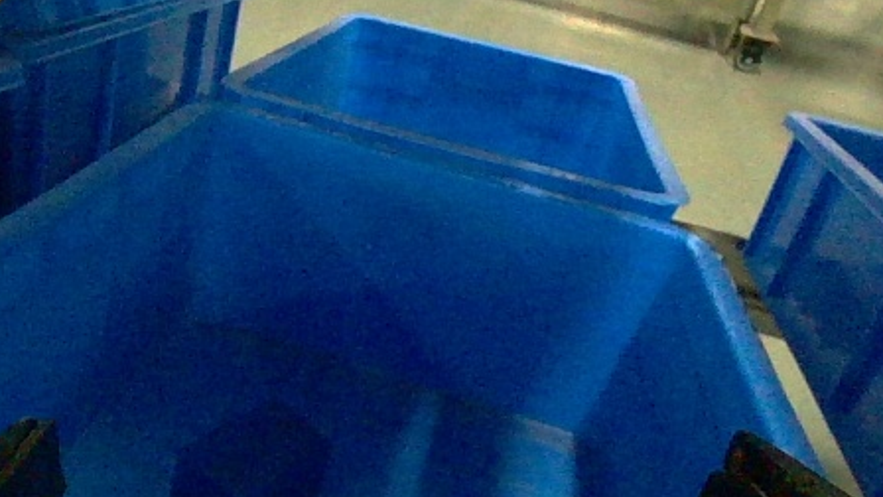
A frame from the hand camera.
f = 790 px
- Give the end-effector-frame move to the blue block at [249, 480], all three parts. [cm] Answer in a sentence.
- The hand-frame displacement from the fingertips to the blue block at [249, 480] is 4.3 cm to the left, 21.8 cm down and 19.4 cm forward.
